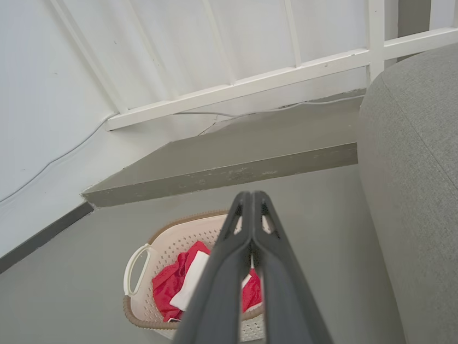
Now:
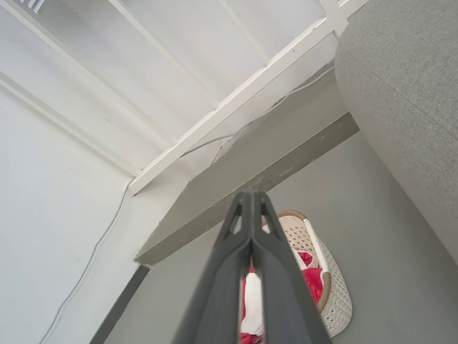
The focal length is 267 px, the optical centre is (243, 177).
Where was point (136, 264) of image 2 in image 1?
[82, 199]
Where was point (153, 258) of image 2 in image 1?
[102, 201]
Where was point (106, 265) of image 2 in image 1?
[51, 187]
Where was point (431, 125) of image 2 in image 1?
[445, 184]
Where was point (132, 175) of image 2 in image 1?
[117, 110]
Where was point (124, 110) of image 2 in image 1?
[137, 42]
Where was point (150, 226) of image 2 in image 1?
[112, 168]
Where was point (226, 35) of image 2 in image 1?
[268, 20]
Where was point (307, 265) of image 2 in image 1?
hidden
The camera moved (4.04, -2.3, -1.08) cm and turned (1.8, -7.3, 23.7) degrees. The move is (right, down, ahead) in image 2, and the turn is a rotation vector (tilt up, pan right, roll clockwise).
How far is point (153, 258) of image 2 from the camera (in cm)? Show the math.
In image 1: (102, 201)
Lens distortion: small
Without the rotation = (102, 201) rotated by (-1.8, 7.3, -23.7) degrees = (163, 253)
Disparity in x = 163 - 153 = 10 px
Pixels from centre = 163 - 243 = -80 px
Depth = (focal length × move right - pixels from centre × move ahead) / disparity = (267 × 4.04 - (-80) × (-1.08)) / 10 = (1078.68 - 86.4) / 10 = 992.28 / 10 = 99.2 cm
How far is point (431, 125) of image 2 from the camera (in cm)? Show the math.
In image 1: (445, 184)
Lens distortion: small
Without the rotation = (445, 184) rotated by (-1.8, 7.3, -23.7) degrees = (488, 95)
Disparity in x = 488 - 431 = 57 px
Pixels from centre = 488 - 243 = 245 px
Depth = (focal length × move right - pixels from centre × move ahead) / disparity = (267 × 4.04 - 245 × (-1.08)) / 57 = (1078.68 - (-264.6)) / 57 = 1343.28 / 57 = 23.6 cm
